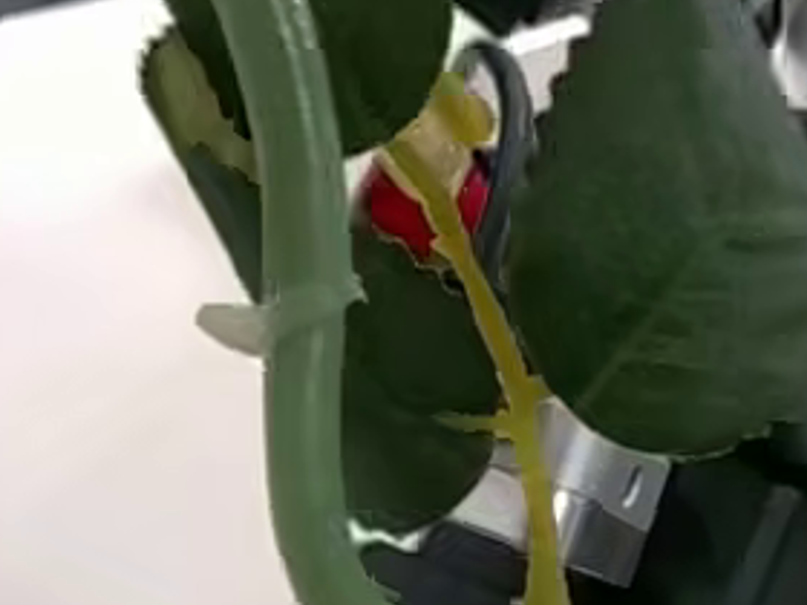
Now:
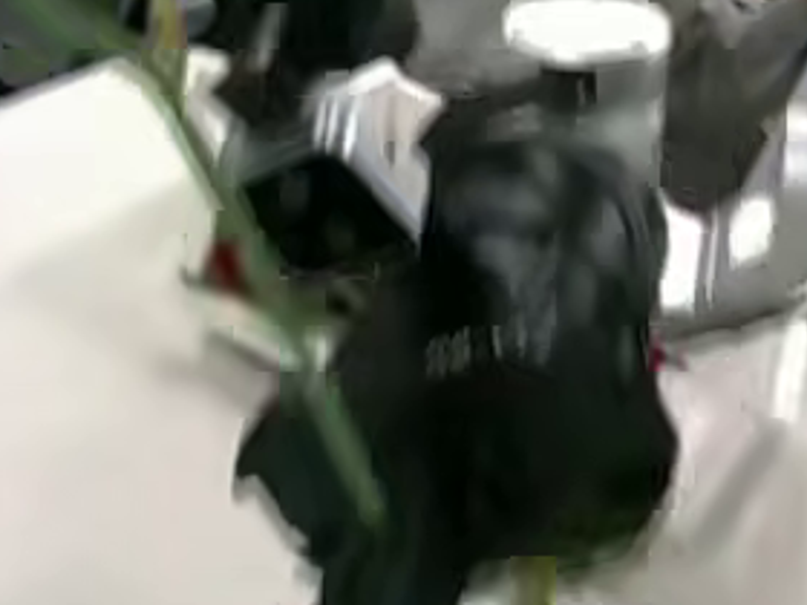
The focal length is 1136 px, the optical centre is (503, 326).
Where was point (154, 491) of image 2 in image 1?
[251, 441]
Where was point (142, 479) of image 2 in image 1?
[241, 426]
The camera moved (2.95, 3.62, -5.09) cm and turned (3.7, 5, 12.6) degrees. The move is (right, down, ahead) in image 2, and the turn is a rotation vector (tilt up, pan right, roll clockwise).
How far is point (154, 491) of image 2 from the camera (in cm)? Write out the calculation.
Same point in image 1: (251, 441)
Lens distortion: small
Corrected for the turn = (251, 441) rotated by (-3.7, -5, -12.6) degrees = (183, 584)
Shift in y = 584 - 491 = 93 px
Pixels from centre = 584 - 326 = 258 px
Depth = (focal length * move down - pixels from centre * move ahead) / shift = (1136 * 3.62 - 258 * (-5.09)) / 93 = (4112.32 - (-1313.22)) / 93 = 5425.54 / 93 = 58.3 cm
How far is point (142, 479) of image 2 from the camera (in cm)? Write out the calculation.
Same point in image 1: (241, 426)
Lens distortion: small
Corrected for the turn = (241, 426) rotated by (-3.7, -5, -12.6) degrees = (169, 571)
Shift in y = 571 - 479 = 92 px
Pixels from centre = 571 - 326 = 245 px
Depth = (focal length * move down - pixels from centre * move ahead) / shift = (1136 * 3.62 - 245 * (-5.09)) / 92 = (4112.32 - (-1247.05)) / 92 = 5359.37 / 92 = 58.3 cm
